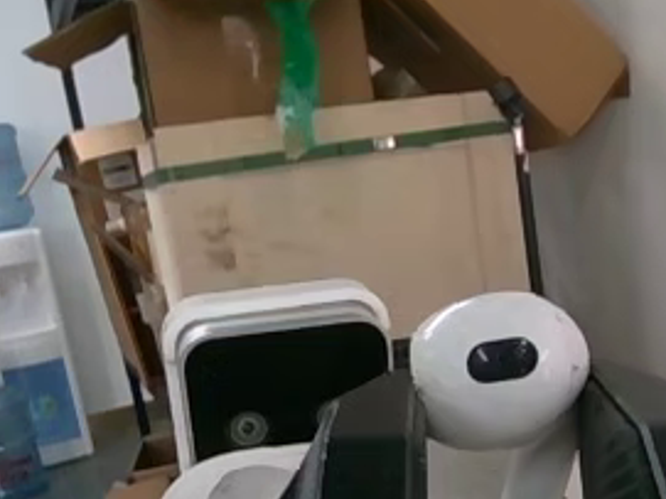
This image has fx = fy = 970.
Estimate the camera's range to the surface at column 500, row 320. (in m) 0.098 meters, roughly.
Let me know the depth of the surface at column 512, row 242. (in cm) About 113.0 centimeters from the camera.
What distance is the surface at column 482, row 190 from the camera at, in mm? About 1113 millimeters.
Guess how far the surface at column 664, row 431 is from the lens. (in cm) About 7.2 centimeters from the camera.
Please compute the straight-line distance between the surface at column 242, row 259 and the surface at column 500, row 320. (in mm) Estimated: 969 millimeters.
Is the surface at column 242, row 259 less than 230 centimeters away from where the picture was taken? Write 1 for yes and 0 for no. 1
